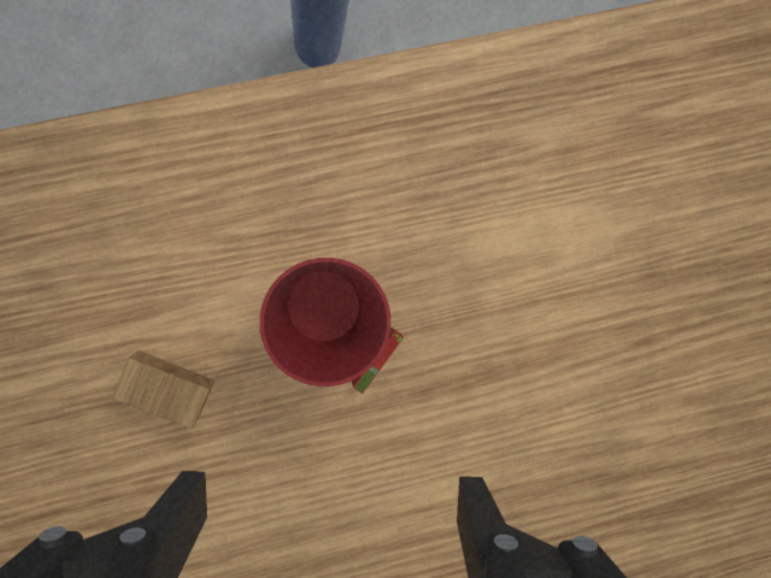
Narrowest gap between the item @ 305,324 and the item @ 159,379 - 69 millimetres
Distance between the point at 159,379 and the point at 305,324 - 118 millimetres
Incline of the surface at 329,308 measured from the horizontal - 0 deg
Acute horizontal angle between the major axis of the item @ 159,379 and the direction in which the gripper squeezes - 23 deg
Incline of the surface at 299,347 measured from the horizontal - 80 deg
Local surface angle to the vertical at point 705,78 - 90 deg
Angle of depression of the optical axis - 80 deg
